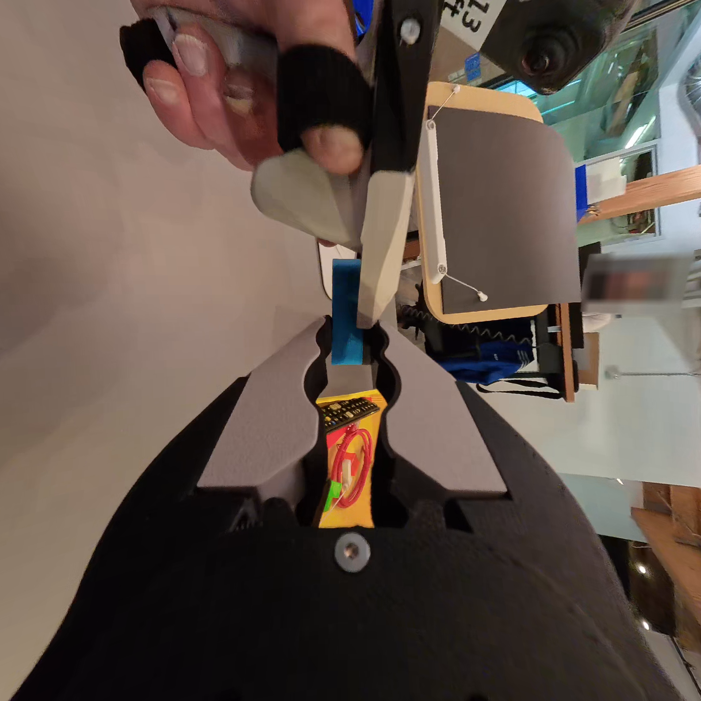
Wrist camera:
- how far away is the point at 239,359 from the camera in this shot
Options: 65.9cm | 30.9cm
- 30.9cm
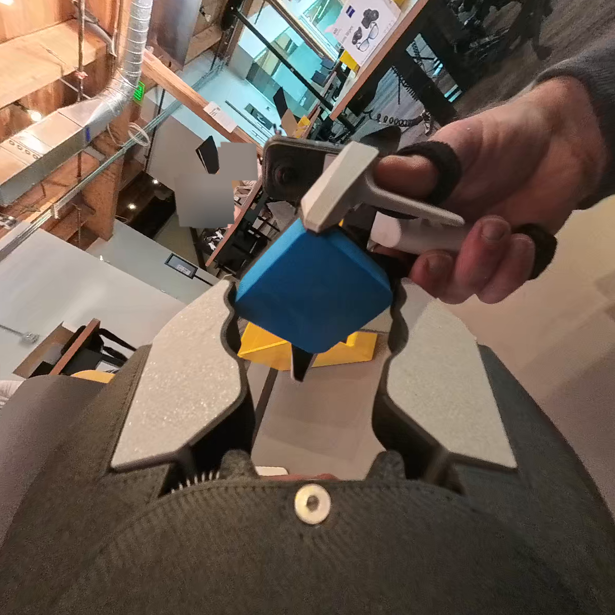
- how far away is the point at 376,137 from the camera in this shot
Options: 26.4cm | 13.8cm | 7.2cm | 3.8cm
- 13.8cm
